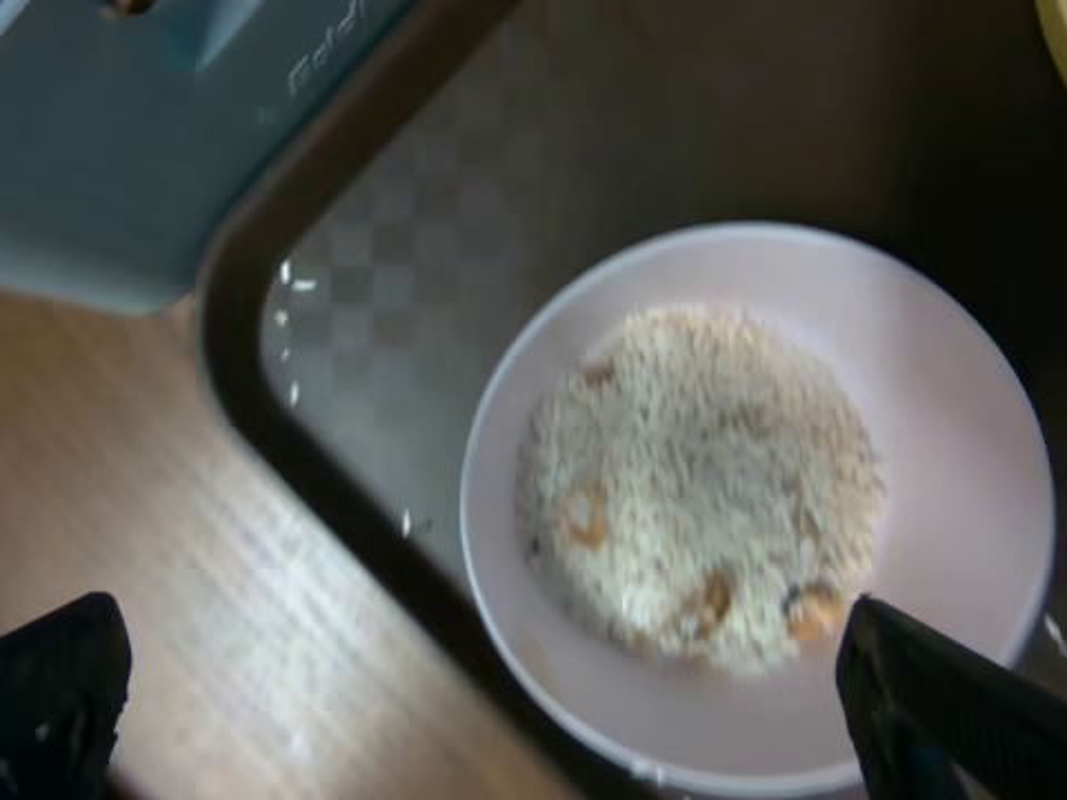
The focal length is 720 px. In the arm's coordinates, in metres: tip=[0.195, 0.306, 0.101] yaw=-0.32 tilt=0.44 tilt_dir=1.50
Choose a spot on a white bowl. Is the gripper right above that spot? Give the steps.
White bowl: pixel (725, 734)
Where the gripper would land: (515, 536)
Offset right in the image ~ 0.050 m
Offset up in the image ~ -0.042 m
Image right, in the arm's axes = (cos(yaw), sin(yaw)) = (cos(-0.32), sin(-0.32)) = (0.949, -0.315)
Image up, in the arm's axes = (-sin(yaw), cos(yaw)) = (0.315, 0.949)
Move = offset right * image right + offset up * image up = 0.050 * (0.949, -0.315) + (-0.042) * (0.315, 0.949) = (0.034, -0.056) m
Goal = tip + move = (0.195, 0.306) + (0.034, -0.056) = (0.229, 0.250) m
Distance to move = sqrt(0.034**2 + (-0.056)**2) = 0.066 m
Lined up (within 0.02 m)? 0.066 >= 0.02, so no
